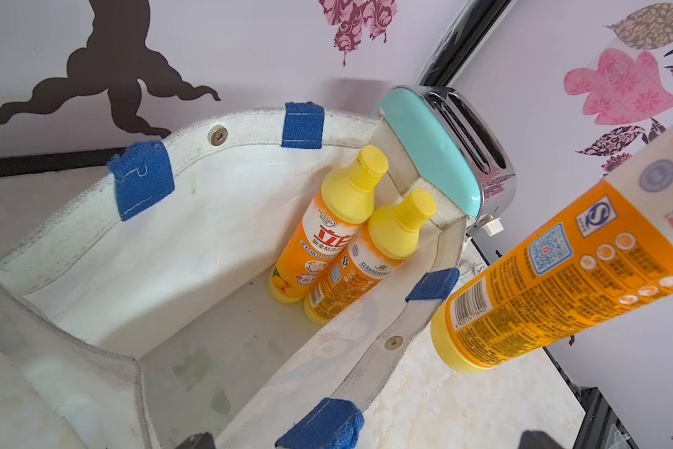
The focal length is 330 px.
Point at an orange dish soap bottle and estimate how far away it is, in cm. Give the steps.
Location: (384, 242)
Endpoints: (350, 240), (389, 273)
Apparent size = √((389 - 350)² + (273 - 240)²) = 51 px
Real size ≈ 5.1 cm
Depth = focal length × real size / apparent size = 330 × 5.1 / 51 = 33.0 cm
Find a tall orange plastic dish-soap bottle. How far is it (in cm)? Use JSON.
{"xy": [339, 210], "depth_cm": 29.8}
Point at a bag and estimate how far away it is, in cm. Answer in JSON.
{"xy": [128, 309], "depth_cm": 26.2}
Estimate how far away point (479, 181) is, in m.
0.485
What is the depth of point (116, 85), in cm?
39.2
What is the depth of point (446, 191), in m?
0.499
